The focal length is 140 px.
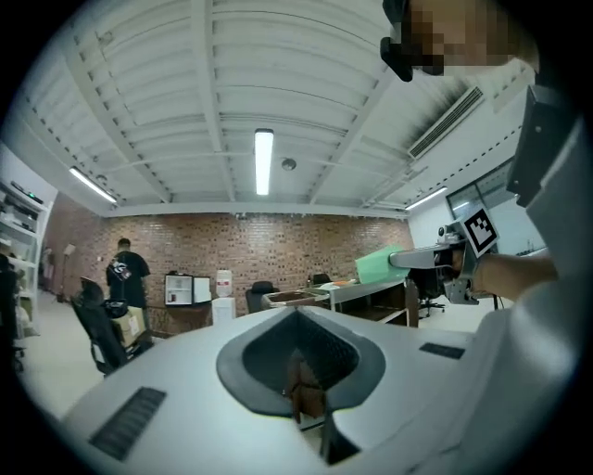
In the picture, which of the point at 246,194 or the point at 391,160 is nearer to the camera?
the point at 391,160

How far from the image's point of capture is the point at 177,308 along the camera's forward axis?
2546 millimetres

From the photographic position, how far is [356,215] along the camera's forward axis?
481.9 centimetres

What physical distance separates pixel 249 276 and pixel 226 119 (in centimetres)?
358.3

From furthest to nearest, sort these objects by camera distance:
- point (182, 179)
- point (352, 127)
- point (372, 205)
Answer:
point (372, 205)
point (182, 179)
point (352, 127)

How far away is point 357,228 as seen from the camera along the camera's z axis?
4.708 metres

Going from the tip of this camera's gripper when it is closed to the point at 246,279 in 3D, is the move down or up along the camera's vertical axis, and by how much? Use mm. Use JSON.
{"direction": "down", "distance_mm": 1086}

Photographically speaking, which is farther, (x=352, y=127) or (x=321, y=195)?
(x=321, y=195)

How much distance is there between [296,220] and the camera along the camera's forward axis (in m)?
4.257

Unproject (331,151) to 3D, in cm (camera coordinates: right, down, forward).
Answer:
(72.8, -196.3, 290.5)

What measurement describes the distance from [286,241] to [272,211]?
1.028 metres

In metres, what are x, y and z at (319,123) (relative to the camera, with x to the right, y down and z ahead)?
(0.374, -2.176, 2.257)

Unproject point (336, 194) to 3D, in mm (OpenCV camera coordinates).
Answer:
(1163, -1316, 4201)

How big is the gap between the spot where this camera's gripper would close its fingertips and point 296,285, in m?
3.719

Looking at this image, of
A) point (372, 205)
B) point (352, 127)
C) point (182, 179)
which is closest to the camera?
point (352, 127)

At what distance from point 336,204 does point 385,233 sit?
2.353m

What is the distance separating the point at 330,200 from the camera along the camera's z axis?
4.515 meters

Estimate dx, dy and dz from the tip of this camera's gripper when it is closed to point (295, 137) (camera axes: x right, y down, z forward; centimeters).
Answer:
(-10.5, -206.5, 239.0)

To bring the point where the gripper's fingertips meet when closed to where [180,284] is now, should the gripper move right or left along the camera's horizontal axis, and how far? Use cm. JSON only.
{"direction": "left", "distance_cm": 265.9}

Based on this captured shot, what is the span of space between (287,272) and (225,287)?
1.630m

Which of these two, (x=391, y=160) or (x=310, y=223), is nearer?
(x=391, y=160)

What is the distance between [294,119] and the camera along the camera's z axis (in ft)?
7.088

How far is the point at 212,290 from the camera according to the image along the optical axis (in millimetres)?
3132

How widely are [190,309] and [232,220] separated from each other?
2.647 m

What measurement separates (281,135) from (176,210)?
3.868 meters

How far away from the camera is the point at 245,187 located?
13.141ft

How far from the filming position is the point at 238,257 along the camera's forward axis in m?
3.558
